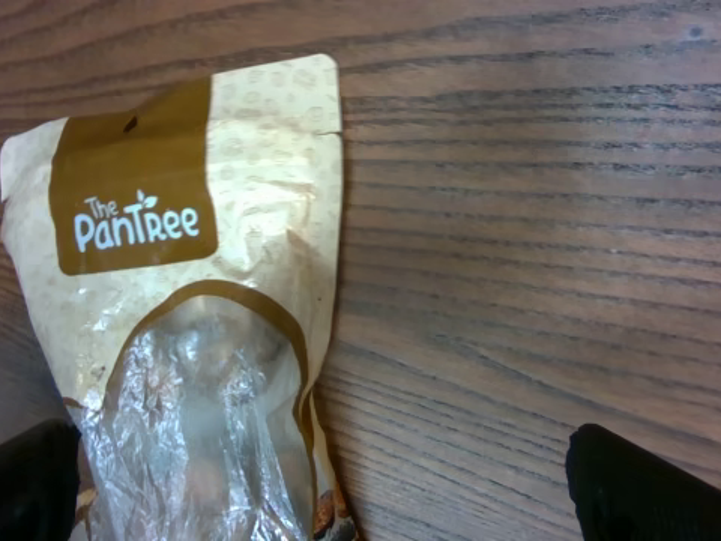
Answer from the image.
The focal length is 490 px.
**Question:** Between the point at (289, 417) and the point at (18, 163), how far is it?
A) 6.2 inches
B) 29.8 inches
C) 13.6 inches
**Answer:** A

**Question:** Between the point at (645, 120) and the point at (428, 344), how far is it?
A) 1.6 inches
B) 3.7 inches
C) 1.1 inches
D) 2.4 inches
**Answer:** B

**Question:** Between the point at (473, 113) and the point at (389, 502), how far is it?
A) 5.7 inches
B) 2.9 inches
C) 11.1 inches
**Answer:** A

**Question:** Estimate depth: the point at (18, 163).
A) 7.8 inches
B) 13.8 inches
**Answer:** A

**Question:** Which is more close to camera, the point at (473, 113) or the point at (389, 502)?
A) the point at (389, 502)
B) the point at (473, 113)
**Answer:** B

